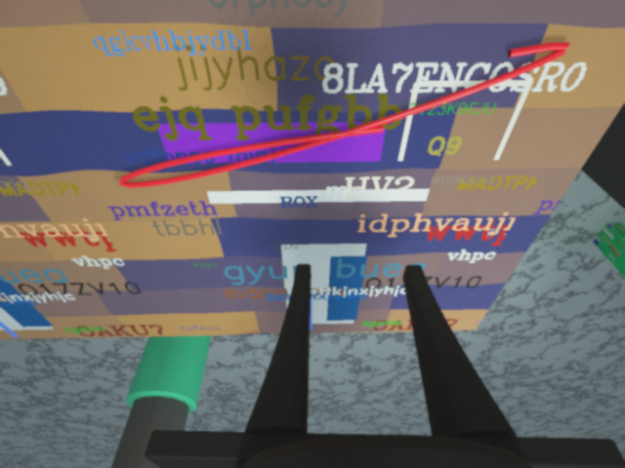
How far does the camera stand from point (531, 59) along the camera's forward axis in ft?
0.574

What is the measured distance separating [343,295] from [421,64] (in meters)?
0.207

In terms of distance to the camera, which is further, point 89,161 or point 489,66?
point 89,161

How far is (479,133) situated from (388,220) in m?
0.084

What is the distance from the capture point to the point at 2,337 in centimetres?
35.5

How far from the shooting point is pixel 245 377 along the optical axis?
2117 millimetres

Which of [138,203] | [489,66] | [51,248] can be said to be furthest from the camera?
[51,248]

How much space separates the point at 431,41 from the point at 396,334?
178.6cm

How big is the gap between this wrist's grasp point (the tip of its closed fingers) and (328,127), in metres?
0.104

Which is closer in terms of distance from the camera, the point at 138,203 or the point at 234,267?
the point at 138,203

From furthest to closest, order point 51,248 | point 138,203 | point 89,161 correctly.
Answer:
point 51,248, point 138,203, point 89,161

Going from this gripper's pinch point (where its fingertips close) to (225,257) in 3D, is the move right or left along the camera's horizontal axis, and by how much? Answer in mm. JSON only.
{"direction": "left", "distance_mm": 90}

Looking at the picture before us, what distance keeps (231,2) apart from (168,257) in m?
0.193

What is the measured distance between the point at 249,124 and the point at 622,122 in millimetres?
650

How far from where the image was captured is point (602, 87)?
7.32 inches

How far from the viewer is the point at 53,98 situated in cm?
18.3

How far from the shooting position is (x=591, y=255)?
137.6cm

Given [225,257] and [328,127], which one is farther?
[225,257]

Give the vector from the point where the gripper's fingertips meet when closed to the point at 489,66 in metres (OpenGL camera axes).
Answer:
(0.077, 0.104, -0.047)

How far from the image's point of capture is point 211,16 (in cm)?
15.8

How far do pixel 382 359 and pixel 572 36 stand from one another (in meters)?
2.024

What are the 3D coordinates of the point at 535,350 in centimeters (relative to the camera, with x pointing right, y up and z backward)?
(131.1, -68.6, -195.2)

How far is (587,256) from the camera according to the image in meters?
1.380

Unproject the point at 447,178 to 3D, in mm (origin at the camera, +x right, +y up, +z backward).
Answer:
(92, 38, -226)

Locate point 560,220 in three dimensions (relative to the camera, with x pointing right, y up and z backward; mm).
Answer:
(919, 49, -1234)

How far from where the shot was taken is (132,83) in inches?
7.02
